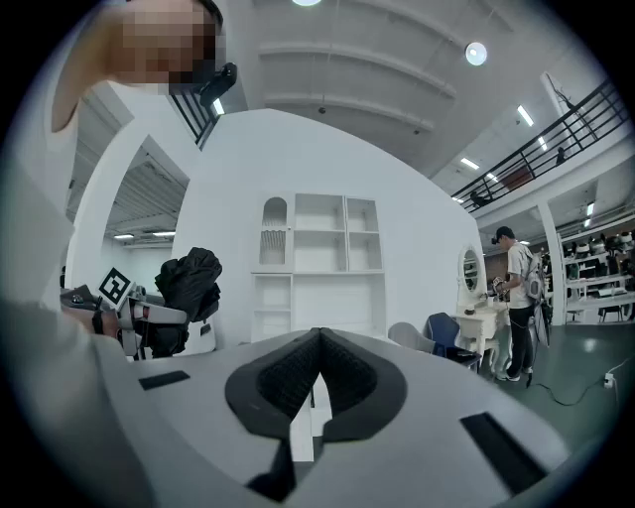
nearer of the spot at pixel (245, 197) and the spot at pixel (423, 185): the spot at pixel (245, 197)
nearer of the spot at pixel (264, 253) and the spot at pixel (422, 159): the spot at pixel (264, 253)
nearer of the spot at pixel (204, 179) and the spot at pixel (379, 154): the spot at pixel (204, 179)
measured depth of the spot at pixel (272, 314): 3.9 feet
